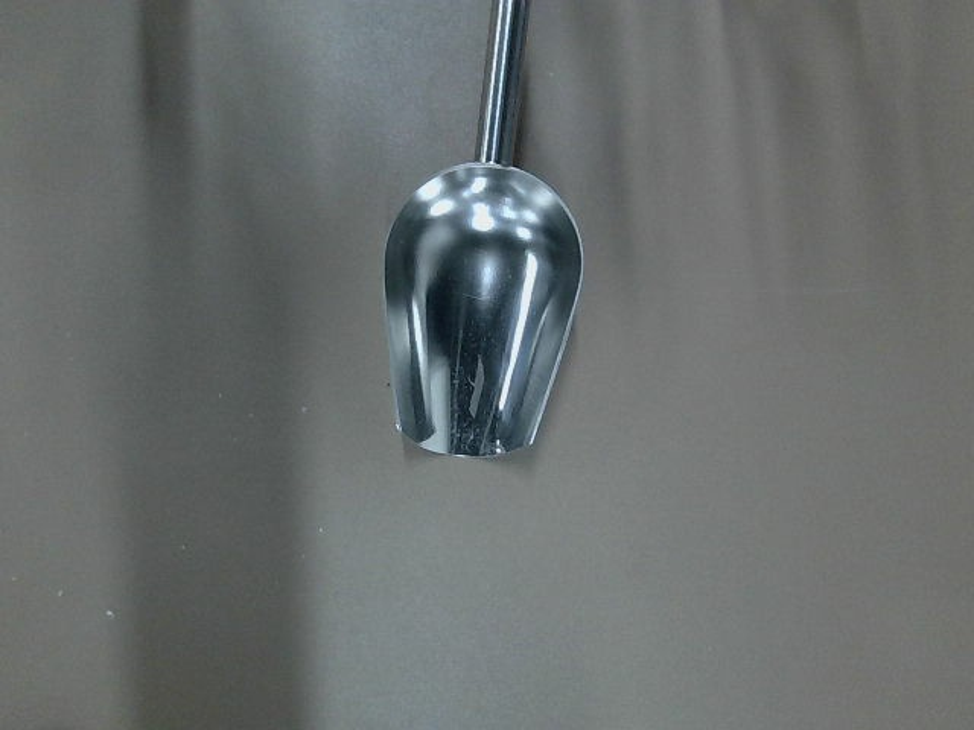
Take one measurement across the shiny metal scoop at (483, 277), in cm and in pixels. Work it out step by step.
Physical span ≈ 18.5 cm
Edge pixels: (483, 82), (483, 457)
Span in pixels = 457 − 82 = 375 px
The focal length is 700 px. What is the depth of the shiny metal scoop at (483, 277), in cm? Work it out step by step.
Distance = focal length × physical span / span in pixels = 700 × 18.5 / 375 = 34.5 cm
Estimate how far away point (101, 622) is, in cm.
35.6
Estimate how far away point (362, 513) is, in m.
0.368
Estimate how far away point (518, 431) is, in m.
0.358
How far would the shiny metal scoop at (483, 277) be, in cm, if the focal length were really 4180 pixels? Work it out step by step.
Distance = focal length × physical span / span in pixels = 4180 × 18.5 / 375 = 206.2 cm
